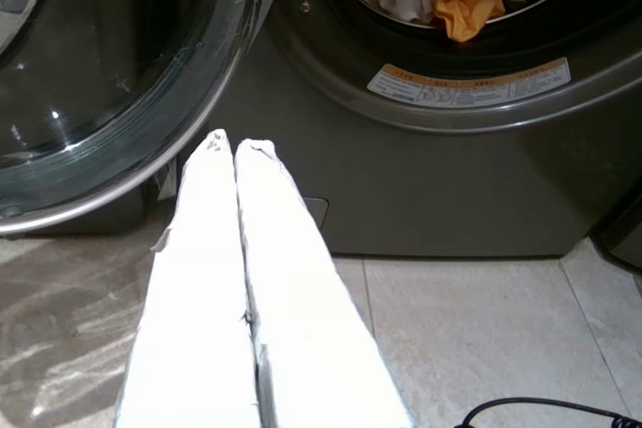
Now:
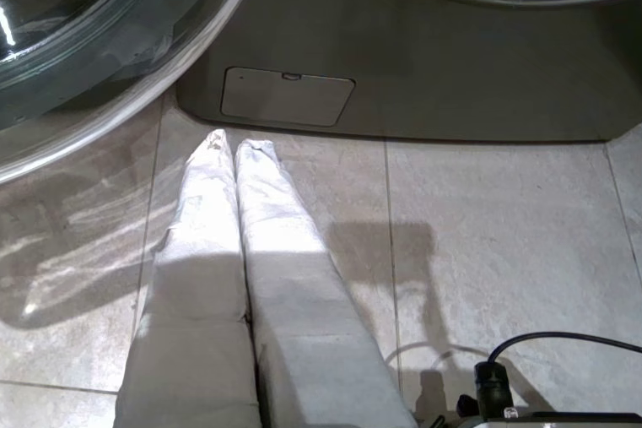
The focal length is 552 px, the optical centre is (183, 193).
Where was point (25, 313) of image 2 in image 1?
[33, 415]
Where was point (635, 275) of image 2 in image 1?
[608, 376]
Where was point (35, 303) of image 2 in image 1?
[43, 405]
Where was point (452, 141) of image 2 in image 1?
[422, 258]
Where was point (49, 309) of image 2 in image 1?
[55, 411]
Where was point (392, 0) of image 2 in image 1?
[348, 130]
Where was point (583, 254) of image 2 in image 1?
[556, 357]
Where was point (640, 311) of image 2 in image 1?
[620, 411]
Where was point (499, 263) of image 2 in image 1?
[479, 366]
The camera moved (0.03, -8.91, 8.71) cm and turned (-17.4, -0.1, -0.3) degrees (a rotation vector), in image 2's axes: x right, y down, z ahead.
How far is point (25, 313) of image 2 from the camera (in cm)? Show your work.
Same point in image 1: (33, 415)
Lens distortion: small
Without the rotation = (33, 415) rotated by (17.4, 0.1, 0.3) degrees = (44, 236)
Disparity in y = 236 - 313 = -77 px
Pixels from centre = 236 - 193 = 43 px
Depth = (focal length * move down - pixels from centre * move ahead) / disparity = (552 * (-8.91) - 43 * 8.71) / (-77) = (-4918.32 - 374.53) / (-77) = -5292.85 / (-77) = 68.7 cm
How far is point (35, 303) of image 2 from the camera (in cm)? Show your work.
Same point in image 1: (43, 405)
Lens distortion: small
Without the rotation = (43, 405) rotated by (17.4, 0.1, 0.3) degrees = (52, 227)
Disparity in y = 227 - 303 = -76 px
Pixels from centre = 227 - 193 = 34 px
Depth = (focal length * move down - pixels from centre * move ahead) / disparity = (552 * (-8.91) - 34 * 8.71) / (-76) = (-4918.32 - 296.14) / (-76) = -5214.46 / (-76) = 68.6 cm
